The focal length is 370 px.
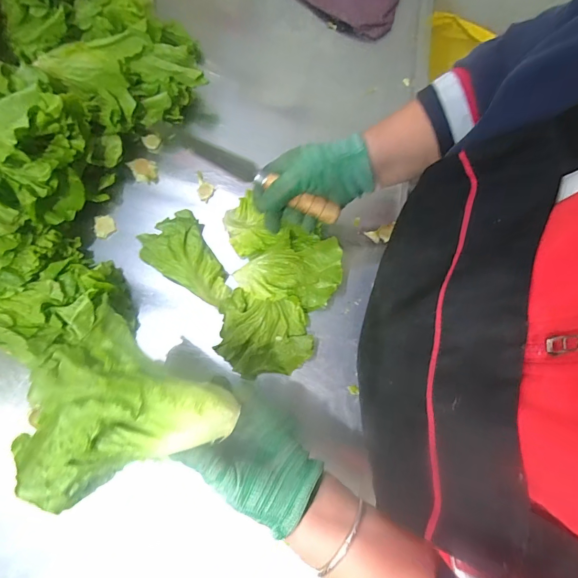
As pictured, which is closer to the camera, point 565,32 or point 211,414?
point 565,32

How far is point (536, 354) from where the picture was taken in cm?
20.1

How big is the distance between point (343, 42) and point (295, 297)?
0.422 m

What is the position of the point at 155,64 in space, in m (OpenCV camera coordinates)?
(-0.169, -0.286, 0.470)

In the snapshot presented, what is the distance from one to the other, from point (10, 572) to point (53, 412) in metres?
0.274

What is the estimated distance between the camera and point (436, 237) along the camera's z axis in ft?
0.834

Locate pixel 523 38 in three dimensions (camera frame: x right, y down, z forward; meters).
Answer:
(0.192, -0.205, 0.302)

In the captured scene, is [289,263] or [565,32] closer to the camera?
[565,32]

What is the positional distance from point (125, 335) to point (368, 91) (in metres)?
0.540

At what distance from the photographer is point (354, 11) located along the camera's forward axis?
1.790 ft

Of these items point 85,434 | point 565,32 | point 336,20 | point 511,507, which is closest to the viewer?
point 511,507

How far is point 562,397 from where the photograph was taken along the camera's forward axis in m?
0.175

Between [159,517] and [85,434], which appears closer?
[85,434]

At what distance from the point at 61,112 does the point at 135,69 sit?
13.7 centimetres

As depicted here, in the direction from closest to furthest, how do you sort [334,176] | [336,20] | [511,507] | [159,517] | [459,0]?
[511,507]
[334,176]
[159,517]
[336,20]
[459,0]

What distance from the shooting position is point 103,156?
1.511 feet

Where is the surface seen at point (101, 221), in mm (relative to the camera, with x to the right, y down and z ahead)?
(-241, -86, 474)

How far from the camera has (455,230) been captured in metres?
0.238

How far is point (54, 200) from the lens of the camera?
0.429 m

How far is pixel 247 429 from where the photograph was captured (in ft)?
1.106

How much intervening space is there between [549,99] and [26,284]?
0.480 meters

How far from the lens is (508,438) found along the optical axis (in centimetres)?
18.3

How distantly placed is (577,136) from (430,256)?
0.328ft
